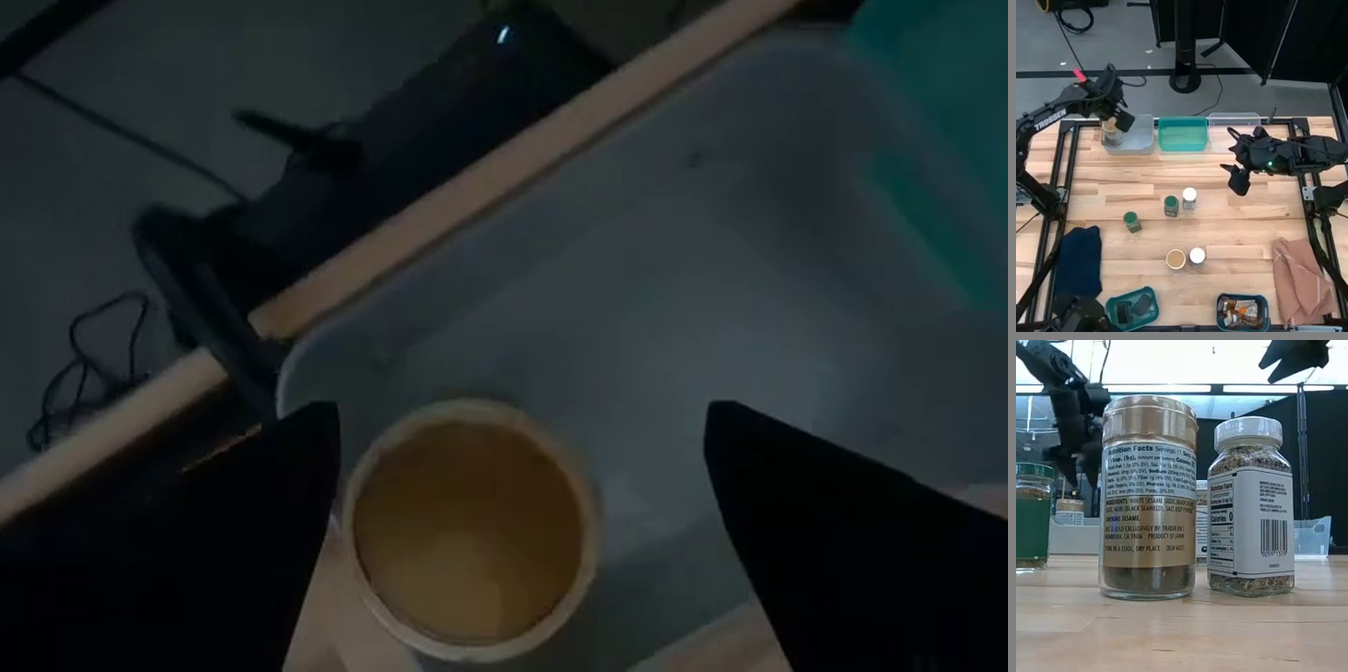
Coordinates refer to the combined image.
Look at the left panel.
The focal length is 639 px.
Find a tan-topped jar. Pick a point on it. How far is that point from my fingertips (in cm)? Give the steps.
Where the fingertips would meet: at (529, 435), depth ≈ 11.0 cm
Tan-topped jar: at (470, 526), depth ≈ 14.7 cm
Ahead = object depth - fingertip depth = 14.7 - 11.0 = 3.7 cm
Right of the fingertips ≈ -1.0 cm
Down from the fingertips ≈ 2.8 cm
Straight-line distance = √(ahead² + right² + down²) = √(3.7² + (-1.0)² + 2.8²) = 4.7 cm
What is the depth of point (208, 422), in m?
0.263
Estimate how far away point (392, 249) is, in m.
0.254
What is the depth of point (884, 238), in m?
0.207
